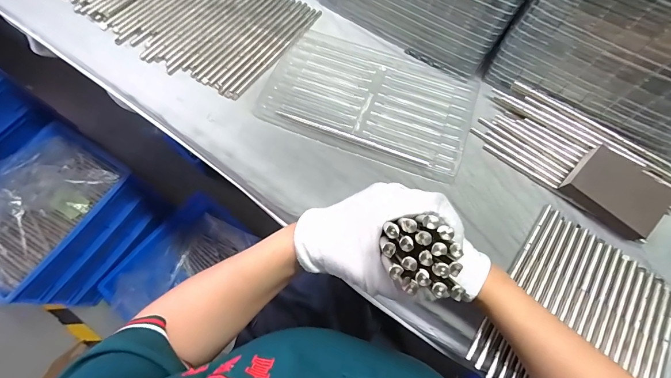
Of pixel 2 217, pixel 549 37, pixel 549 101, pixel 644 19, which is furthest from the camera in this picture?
pixel 2 217

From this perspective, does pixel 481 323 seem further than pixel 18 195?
No

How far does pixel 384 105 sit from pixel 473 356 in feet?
1.057

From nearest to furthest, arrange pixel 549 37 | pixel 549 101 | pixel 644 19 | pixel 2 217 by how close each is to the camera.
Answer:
1. pixel 644 19
2. pixel 549 37
3. pixel 549 101
4. pixel 2 217

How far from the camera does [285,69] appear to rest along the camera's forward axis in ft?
1.536

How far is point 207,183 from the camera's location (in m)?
1.015

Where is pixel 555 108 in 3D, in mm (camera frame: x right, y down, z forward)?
(298, -110, 440)

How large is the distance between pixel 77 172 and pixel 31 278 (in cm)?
27.9

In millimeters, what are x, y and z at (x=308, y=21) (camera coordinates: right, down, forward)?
(-43, -268, 518)

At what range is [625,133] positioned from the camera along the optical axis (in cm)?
43.3

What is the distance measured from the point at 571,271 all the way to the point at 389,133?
0.889 feet

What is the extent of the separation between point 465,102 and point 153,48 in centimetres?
45.8

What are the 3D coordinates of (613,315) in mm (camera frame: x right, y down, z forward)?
(306, 139, 356)

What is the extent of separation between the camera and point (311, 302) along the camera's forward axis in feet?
1.319

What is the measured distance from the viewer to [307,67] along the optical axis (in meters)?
0.475

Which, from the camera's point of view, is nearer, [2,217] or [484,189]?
[484,189]

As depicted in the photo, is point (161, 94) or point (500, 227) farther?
point (161, 94)

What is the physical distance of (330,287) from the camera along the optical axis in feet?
1.315

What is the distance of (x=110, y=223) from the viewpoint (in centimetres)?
90.2

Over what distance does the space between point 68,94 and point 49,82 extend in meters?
0.070

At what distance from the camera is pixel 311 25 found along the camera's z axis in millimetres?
513

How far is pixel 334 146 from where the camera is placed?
1.411ft

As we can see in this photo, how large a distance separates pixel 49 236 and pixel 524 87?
3.579 feet
